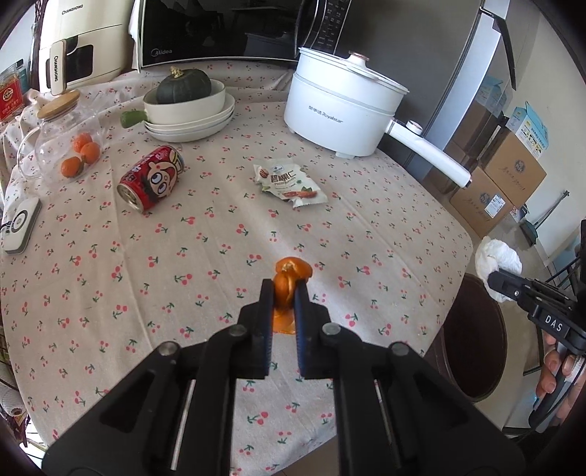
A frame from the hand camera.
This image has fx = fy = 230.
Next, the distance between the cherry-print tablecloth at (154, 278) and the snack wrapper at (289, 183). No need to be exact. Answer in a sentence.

Measured in 3D, the distance from the cherry-print tablecloth at (154, 278) to the snack wrapper at (289, 183) is 22 centimeters.

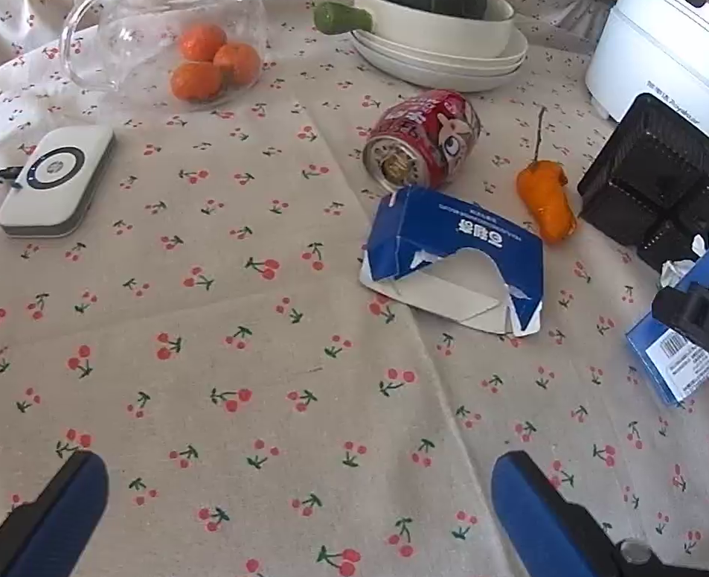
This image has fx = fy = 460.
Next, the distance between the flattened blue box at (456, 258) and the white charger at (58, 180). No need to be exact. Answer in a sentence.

Measured in 3D, the distance from the flattened blue box at (456, 258) to the white charger at (58, 180) is 24 centimeters.

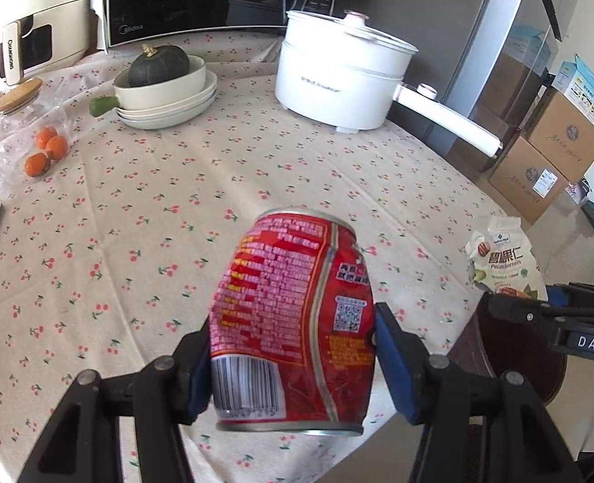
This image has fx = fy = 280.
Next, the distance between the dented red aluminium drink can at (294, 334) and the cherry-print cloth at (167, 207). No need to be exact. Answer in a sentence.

Measured in 3D, the distance from the dented red aluminium drink can at (294, 334) to the cherry-print cloth at (167, 207) is 25 centimeters.

